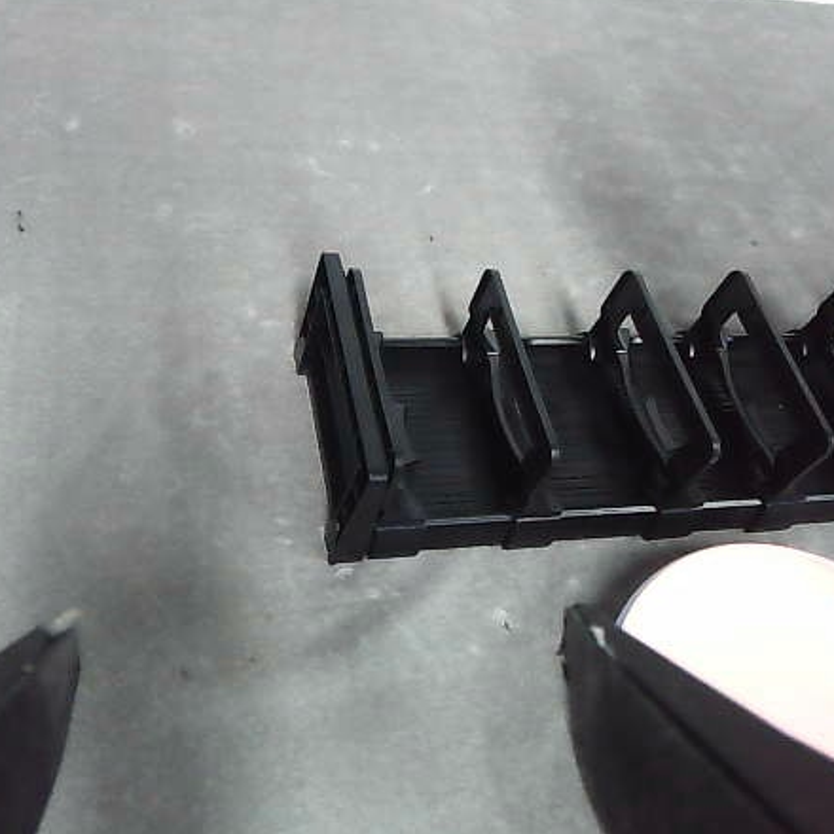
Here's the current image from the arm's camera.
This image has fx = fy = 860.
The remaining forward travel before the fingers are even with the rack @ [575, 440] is 0.302 meters.
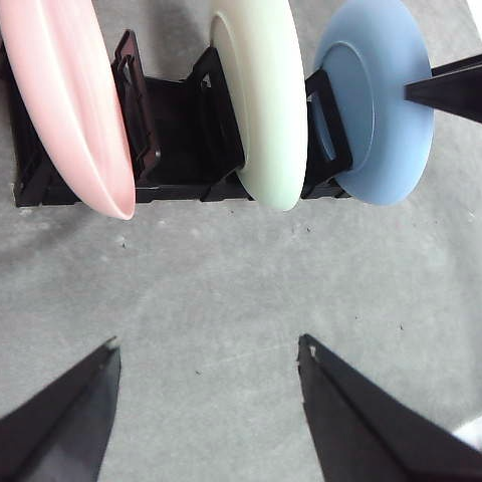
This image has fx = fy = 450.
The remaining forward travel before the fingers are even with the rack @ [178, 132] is 0.322 meters.
